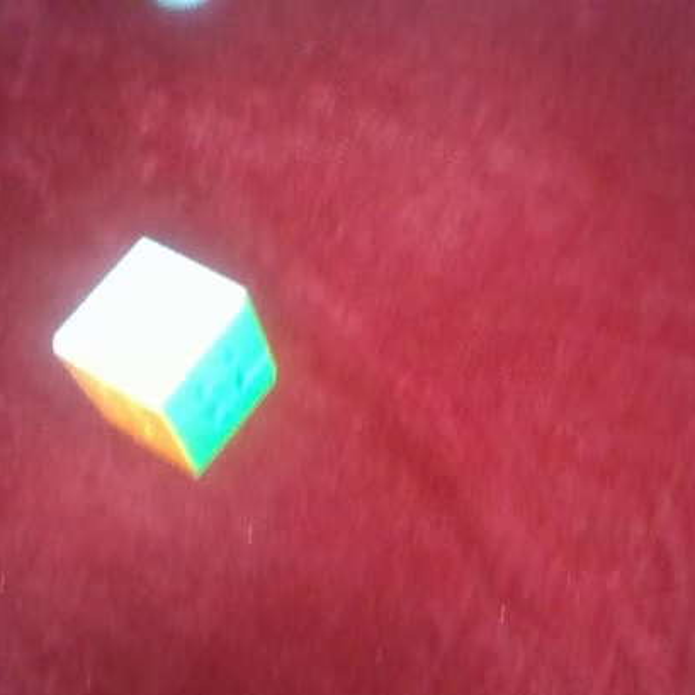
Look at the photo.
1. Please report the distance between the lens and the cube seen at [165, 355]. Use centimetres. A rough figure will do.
Approx. 39 centimetres
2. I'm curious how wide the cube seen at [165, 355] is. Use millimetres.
Approx. 80 millimetres
